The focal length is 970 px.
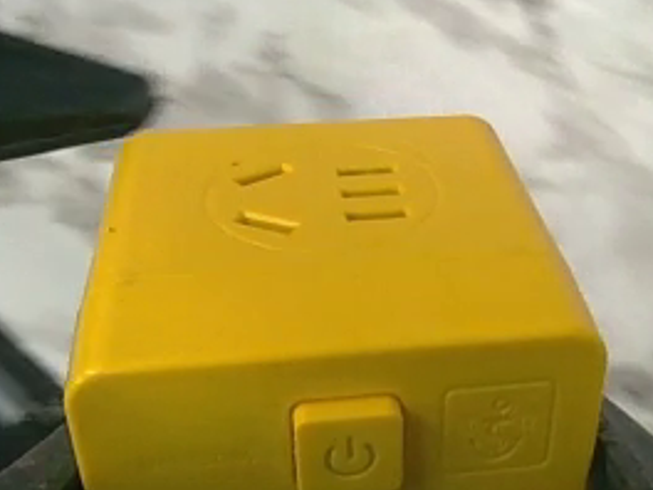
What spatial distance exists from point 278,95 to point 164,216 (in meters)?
0.358

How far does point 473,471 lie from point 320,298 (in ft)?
0.090

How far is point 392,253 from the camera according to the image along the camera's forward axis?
118mm

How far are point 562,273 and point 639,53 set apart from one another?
0.309m

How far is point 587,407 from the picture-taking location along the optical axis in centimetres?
11.0

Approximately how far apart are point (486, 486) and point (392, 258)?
0.097 feet

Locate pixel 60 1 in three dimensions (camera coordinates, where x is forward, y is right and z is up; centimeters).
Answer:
(55.1, -14.5, 13.3)

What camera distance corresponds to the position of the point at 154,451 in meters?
0.107

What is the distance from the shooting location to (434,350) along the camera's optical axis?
0.104 meters

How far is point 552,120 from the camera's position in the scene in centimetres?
41.1

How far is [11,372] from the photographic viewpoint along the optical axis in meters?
0.559

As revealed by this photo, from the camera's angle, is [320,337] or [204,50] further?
[204,50]

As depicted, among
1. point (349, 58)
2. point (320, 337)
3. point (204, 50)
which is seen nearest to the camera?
point (320, 337)

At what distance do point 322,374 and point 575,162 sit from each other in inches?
12.74

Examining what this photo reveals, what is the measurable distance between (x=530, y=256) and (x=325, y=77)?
1.181 ft

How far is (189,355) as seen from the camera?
10.3 cm

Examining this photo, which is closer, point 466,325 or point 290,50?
point 466,325

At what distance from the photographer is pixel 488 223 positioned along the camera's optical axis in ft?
0.404

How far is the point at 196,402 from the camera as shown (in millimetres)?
104

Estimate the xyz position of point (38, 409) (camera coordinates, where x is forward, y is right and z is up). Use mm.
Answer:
(549, -159, -92)

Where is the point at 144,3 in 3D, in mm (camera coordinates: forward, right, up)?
(522, -94, 126)

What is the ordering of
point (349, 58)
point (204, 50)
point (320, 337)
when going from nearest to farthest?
point (320, 337)
point (349, 58)
point (204, 50)
